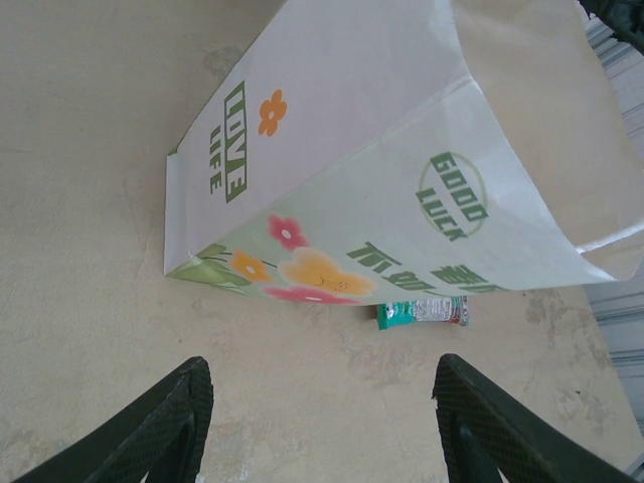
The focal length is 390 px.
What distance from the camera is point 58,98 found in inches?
12.12

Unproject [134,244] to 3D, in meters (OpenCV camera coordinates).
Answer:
(-0.142, 0.004, 0.302)

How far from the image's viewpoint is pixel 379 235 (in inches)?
6.73

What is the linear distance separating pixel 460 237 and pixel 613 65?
2.673 feet

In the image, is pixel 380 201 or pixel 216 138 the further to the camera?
pixel 216 138

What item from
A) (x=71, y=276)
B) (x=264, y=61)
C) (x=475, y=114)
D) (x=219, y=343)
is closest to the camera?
(x=475, y=114)

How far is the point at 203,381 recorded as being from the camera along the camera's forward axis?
9.0cm

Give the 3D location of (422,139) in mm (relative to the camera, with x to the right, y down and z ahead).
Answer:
(36, -34, 135)

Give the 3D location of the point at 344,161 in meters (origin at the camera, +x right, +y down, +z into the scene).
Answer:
(0.011, -0.031, 0.157)

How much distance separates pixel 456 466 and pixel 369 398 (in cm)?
30.7

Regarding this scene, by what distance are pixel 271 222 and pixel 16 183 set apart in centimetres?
20.1

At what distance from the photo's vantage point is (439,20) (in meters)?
0.13

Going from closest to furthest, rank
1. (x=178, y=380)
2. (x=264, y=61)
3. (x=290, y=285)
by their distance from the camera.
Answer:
(x=178, y=380), (x=264, y=61), (x=290, y=285)

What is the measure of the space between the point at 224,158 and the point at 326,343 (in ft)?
0.67

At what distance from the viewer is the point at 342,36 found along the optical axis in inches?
6.52

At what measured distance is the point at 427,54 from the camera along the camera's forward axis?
0.425 feet

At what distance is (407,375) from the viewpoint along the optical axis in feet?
1.33

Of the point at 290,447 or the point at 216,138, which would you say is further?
the point at 290,447

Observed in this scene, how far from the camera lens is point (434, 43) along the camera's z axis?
12.8cm

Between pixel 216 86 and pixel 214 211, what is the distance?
21.0cm

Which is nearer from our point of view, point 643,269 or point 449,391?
point 449,391

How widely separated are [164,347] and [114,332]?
0.04m

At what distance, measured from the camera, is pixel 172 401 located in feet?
0.25
